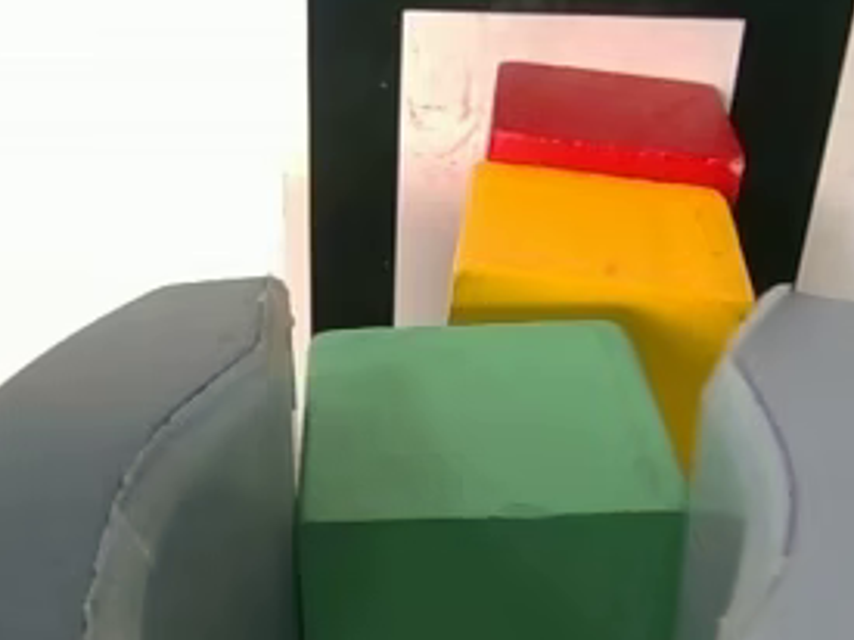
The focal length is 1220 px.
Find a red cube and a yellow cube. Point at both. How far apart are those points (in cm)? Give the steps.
Red cube: pixel (557, 119), depth ≈ 20.3 cm
Yellow cube: pixel (635, 253), depth ≈ 17.1 cm
Offset in the image plane ≈ 2.7 cm
Depth offset = 20.3 − 17.1 = 3.2 cm
Total distance = √(offset in the image plane² + depth offset²) = √(2.7² + 3.2²) = 4.2 cm
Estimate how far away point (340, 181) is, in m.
0.247
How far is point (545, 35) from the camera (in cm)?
22.4
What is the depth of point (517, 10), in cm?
22.3
